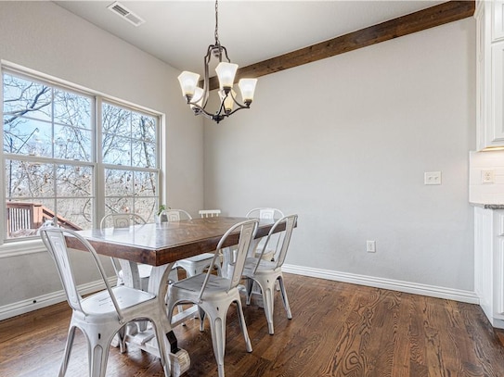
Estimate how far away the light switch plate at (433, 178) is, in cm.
287.4
